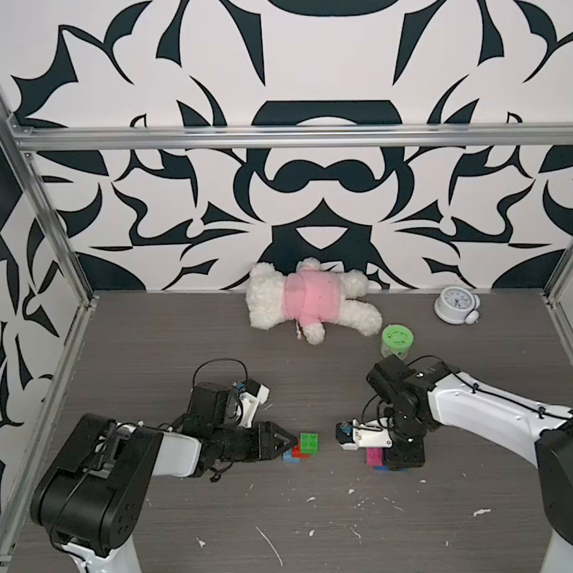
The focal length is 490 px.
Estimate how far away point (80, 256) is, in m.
1.18
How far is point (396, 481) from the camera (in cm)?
92.6
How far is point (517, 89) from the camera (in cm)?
90.4
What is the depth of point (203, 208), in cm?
109.9
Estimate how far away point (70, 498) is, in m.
0.46
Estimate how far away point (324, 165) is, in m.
1.02
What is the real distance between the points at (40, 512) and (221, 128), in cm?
74.8
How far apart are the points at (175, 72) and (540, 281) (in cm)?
98.0
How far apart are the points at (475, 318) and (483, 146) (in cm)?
37.5
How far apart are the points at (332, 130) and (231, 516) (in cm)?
74.7
